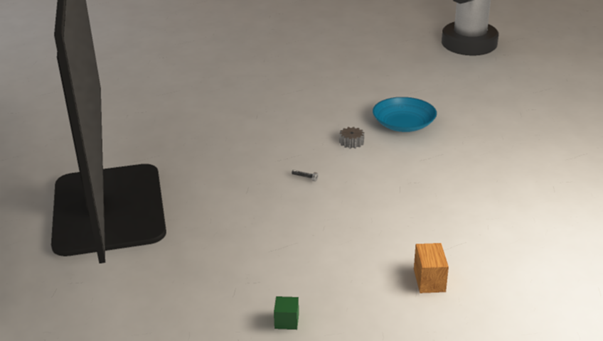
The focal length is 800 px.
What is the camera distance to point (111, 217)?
1.236 meters

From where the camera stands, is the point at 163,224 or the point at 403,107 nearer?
the point at 163,224

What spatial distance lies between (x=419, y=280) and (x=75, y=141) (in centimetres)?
49.0

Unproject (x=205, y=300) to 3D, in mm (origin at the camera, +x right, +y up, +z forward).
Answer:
(-131, -177, 1089)

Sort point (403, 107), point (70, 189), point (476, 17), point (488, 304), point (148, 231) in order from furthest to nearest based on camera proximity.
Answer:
point (476, 17), point (403, 107), point (70, 189), point (148, 231), point (488, 304)

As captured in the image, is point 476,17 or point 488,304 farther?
point 476,17

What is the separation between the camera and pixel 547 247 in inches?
46.19

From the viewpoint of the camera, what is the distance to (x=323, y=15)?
1.945 m

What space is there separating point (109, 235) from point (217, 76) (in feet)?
1.863

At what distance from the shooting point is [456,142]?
142.9 centimetres

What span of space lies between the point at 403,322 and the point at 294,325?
0.470ft

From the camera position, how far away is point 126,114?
1.536m

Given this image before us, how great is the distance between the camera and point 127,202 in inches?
50.05

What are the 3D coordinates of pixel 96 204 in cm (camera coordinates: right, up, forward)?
(-25.4, -4.3, 98.9)

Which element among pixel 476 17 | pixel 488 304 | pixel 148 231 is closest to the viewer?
pixel 488 304

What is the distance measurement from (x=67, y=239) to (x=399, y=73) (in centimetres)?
79.3

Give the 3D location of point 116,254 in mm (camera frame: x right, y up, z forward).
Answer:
(-273, -124, 1175)

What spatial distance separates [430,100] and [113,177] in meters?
0.631

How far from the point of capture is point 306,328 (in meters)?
1.040

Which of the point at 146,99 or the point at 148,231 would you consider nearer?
the point at 148,231

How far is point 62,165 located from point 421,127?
635mm

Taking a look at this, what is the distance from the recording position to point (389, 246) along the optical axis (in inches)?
46.53

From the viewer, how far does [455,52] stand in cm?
174.6
